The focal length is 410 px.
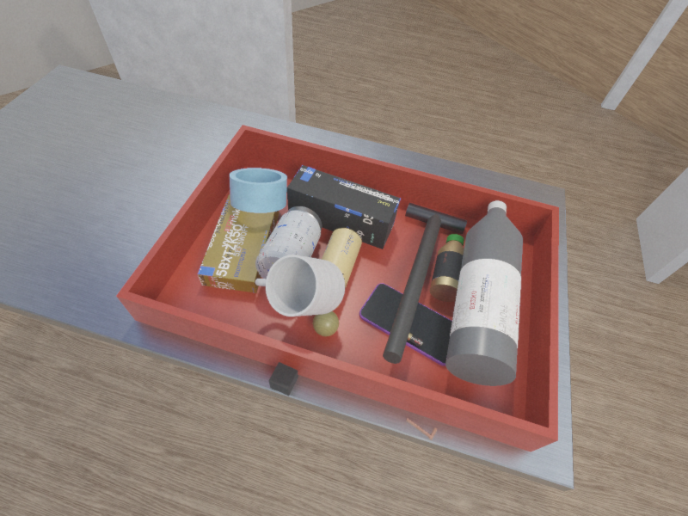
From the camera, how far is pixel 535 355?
60.6cm

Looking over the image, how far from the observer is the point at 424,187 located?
29.96 inches

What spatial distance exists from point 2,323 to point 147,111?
105.8 cm

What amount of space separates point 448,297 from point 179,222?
0.446 meters

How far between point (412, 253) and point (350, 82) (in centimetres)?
193.7

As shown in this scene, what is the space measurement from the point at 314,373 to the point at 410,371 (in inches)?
5.68

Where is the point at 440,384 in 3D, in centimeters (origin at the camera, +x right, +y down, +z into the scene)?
(14.1, 18.5, 59.8)

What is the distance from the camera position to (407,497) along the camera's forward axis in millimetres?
1200

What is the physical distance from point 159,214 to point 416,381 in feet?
1.748

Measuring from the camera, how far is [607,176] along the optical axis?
2.063m

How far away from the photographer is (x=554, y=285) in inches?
24.57

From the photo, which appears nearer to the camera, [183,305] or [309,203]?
[183,305]

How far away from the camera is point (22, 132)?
0.846 metres

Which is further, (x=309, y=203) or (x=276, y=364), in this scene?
(x=309, y=203)

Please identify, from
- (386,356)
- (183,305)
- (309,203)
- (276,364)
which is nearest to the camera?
(386,356)

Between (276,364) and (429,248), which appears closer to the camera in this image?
(276,364)

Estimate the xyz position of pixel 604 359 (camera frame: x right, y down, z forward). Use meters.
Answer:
(0.944, 0.370, 1.490)

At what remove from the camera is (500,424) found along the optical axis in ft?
1.671

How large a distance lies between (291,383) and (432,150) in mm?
1766

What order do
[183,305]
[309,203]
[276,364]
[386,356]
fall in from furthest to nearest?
1. [309,203]
2. [183,305]
3. [276,364]
4. [386,356]

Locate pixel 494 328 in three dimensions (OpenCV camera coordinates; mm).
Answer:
(194, 90, 527)

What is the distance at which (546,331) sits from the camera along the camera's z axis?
23.28 inches

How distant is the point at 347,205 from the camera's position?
688 mm
